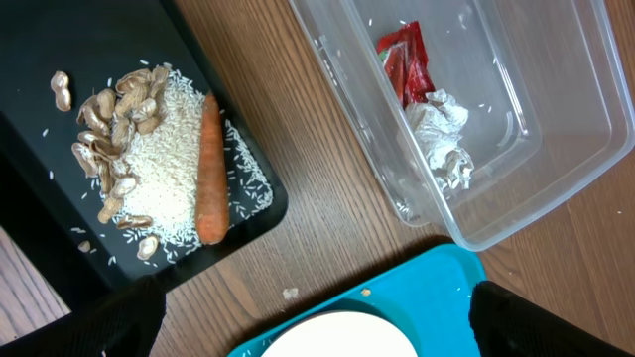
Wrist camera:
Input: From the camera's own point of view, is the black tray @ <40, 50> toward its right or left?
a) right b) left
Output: b
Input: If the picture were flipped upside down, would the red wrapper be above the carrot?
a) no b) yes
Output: a
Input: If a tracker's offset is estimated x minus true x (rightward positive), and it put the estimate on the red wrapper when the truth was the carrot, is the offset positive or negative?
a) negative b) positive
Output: b
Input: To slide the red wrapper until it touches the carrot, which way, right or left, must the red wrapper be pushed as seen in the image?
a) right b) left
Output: b
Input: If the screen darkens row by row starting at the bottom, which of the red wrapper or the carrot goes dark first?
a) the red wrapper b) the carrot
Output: b
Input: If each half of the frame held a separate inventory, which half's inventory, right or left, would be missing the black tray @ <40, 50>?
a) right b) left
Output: a
